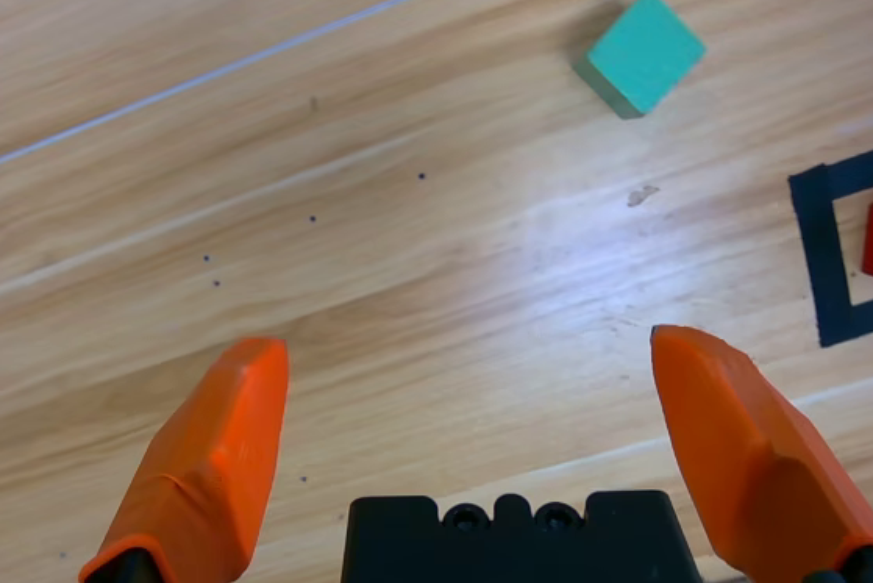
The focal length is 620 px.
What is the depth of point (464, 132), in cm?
33.6
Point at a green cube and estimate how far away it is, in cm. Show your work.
Location: (647, 52)
Opposite edges: (611, 28), (672, 88)
Size in the image = sqrt((672 - 611)^2 + (88 - 28)^2) = 86 px
Physical size ≈ 4.0 cm
Distance from the camera = focal length * physical size / size in the image = 620 * 4.0 / 86 = 28.8 cm
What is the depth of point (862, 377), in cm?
35.9
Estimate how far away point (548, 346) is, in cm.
36.6
